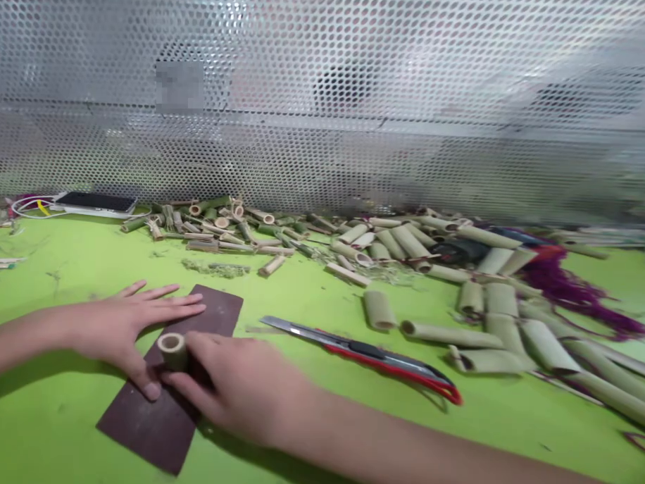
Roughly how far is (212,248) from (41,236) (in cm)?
33.4

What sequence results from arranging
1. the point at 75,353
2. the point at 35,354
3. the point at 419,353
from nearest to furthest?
the point at 35,354 < the point at 75,353 < the point at 419,353

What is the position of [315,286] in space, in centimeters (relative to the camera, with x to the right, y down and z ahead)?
(-0.8, 9.4, 41.6)

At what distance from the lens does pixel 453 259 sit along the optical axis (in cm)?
56.2

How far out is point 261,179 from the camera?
60.6 cm

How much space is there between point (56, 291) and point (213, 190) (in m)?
0.443

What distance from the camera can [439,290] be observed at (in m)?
0.529

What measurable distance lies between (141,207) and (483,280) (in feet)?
2.141

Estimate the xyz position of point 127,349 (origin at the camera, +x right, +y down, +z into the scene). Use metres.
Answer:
(-0.161, 0.141, 0.160)

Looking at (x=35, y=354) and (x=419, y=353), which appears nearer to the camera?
(x=35, y=354)

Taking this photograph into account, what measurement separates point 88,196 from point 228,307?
60.6 centimetres

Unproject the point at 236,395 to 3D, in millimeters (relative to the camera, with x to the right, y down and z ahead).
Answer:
(-54, 153, 168)

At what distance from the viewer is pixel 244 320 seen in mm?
293

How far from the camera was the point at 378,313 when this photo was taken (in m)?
0.386

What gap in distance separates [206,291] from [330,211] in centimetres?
53.0

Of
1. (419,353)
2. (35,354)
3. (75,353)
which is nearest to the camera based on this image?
(35,354)

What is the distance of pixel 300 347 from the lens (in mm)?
296

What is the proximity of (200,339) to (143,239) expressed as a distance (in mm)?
289

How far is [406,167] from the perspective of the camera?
76.3cm

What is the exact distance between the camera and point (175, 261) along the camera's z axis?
0.327 m

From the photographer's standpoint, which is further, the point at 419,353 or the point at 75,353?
the point at 419,353

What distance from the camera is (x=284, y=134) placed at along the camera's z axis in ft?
2.009
